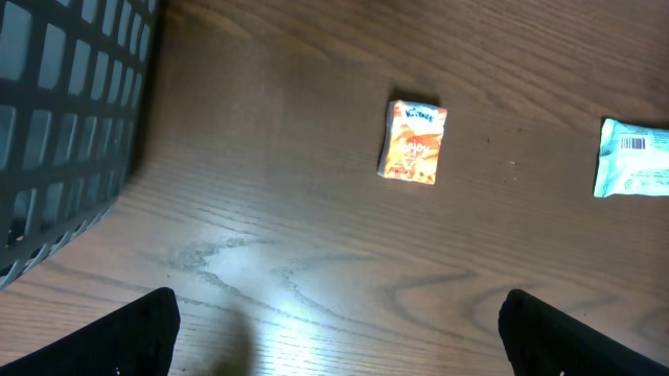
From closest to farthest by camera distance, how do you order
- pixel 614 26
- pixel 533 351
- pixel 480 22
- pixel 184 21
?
pixel 533 351 → pixel 184 21 → pixel 480 22 → pixel 614 26

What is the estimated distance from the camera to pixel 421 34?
331 millimetres

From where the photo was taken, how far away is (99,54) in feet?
0.598

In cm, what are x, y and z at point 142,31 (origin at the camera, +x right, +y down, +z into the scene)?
(-13.8, -11.2, 23.8)

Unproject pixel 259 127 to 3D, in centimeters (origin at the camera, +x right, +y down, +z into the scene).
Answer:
(-7.2, -5.7, 31.8)

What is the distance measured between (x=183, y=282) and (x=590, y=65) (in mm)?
480

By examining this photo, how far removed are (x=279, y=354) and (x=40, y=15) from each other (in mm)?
327

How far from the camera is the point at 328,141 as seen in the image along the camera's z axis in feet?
1.082

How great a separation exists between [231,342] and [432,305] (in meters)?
0.213

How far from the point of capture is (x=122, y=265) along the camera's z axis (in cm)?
31.3

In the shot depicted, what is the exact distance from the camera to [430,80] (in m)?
0.338

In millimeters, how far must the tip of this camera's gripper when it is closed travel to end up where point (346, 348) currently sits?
297

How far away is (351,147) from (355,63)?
81 mm

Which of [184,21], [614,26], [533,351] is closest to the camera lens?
[533,351]

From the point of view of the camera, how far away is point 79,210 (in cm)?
20.6

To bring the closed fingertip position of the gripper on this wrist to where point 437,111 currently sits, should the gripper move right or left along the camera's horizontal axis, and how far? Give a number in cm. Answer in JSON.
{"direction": "right", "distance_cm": 9.4}

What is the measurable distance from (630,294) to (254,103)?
1.616ft

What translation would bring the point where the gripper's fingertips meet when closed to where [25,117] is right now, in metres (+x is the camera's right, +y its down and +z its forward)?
(-0.126, -0.063, 0.042)

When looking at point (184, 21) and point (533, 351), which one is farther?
point (184, 21)

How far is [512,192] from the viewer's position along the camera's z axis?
1.209 feet

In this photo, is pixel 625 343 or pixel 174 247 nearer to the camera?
pixel 174 247

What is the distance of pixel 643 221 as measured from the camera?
40.1cm

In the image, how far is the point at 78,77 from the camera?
0.167 meters

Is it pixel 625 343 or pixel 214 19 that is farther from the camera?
pixel 625 343

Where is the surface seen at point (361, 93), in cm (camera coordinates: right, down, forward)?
(2.3, -9.2, 32.9)

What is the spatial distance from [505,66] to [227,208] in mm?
316

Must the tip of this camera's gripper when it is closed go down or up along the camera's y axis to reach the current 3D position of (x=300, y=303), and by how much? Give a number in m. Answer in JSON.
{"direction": "down", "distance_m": 0.083}
